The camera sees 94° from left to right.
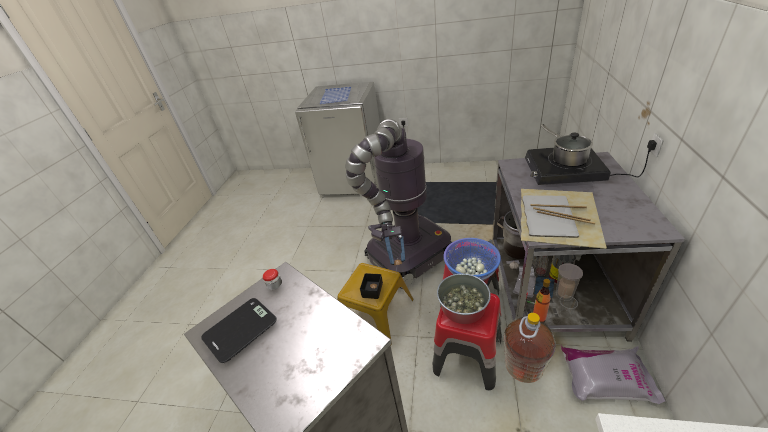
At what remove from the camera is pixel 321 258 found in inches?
105.98

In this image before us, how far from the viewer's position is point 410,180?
203.1cm

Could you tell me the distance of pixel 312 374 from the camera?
43.15 inches

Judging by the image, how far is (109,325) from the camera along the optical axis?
2.43 meters

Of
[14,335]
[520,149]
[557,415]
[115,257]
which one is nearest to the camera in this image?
[557,415]

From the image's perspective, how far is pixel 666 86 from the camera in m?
1.61

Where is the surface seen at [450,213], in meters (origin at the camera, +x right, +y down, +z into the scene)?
(0.541, -0.020, 2.914)

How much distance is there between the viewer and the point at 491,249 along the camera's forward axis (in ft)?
6.68

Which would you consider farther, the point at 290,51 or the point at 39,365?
the point at 290,51

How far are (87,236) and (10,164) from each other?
596mm

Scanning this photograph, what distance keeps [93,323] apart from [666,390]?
335.1 centimetres

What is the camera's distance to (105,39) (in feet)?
8.33

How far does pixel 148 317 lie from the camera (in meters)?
2.44

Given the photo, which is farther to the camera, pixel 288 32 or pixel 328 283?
pixel 288 32

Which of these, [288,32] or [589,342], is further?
[288,32]

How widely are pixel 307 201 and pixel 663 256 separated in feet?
8.67

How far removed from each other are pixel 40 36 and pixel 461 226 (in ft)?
9.71

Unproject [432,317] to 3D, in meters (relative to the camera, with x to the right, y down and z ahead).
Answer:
(0.291, 0.609, 2.152)

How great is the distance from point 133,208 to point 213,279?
0.83 meters

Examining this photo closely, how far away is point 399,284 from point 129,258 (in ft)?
6.89

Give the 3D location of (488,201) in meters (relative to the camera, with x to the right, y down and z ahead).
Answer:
(0.868, -0.120, 2.976)

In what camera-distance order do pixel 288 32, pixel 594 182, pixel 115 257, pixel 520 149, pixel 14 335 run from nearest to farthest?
pixel 594 182, pixel 14 335, pixel 115 257, pixel 288 32, pixel 520 149

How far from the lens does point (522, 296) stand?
1.72 meters
